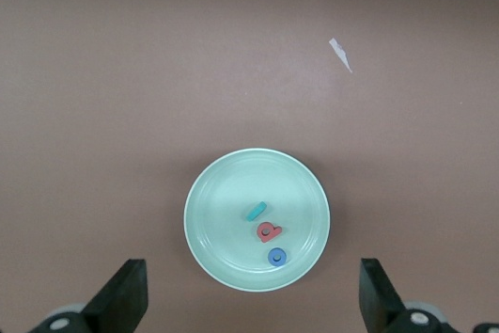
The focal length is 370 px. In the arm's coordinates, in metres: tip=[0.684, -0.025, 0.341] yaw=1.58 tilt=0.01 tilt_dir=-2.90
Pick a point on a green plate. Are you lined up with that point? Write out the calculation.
Green plate: pixel (208, 210)
Spot straight below the gripper: (271, 156)
Offset right in the picture ≈ -0.090 m
Offset up in the picture ≈ -0.075 m
Picture right, in the arm's axes = (cos(yaw), sin(yaw)) = (cos(1.58), sin(1.58)) = (-0.009, 1.000)
Picture up, in the arm's axes = (-sin(yaw), cos(yaw)) = (-1.000, -0.009)
Move = offset right × picture right + offset up × picture up = -0.090 × (-0.009, 1.000) + (-0.075) × (-1.000, -0.009) = (0.076, -0.089) m
Goal = tip + move = (0.684, -0.025) + (0.076, -0.089) = (0.760, -0.114) m
Distance to move = √(0.076² + (-0.089)²) = 0.117 m
Lined up (within 0.02 m)? 0.117 ≥ 0.02, so no
